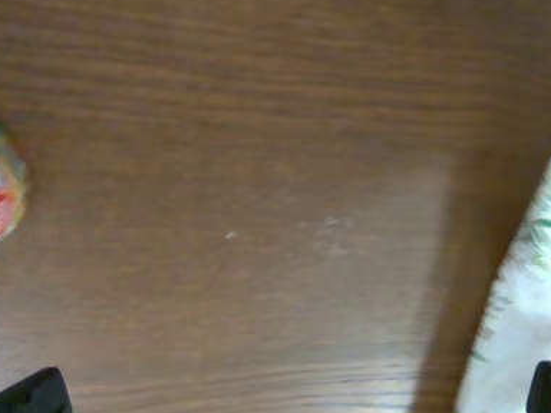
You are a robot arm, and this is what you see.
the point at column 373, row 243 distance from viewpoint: 24.3 cm
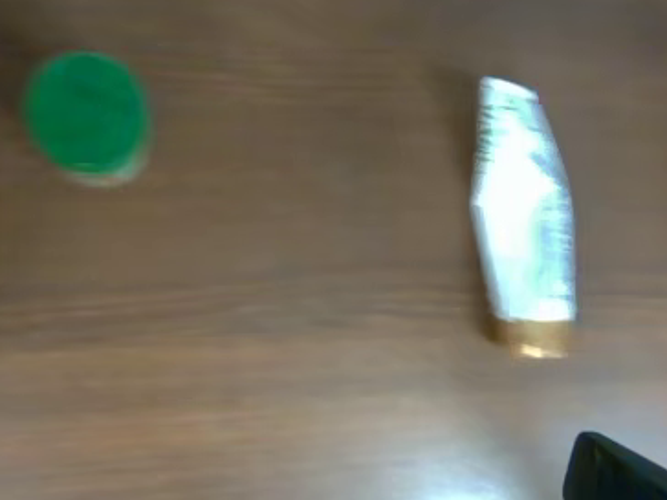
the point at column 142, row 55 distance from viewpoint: 41.8 cm
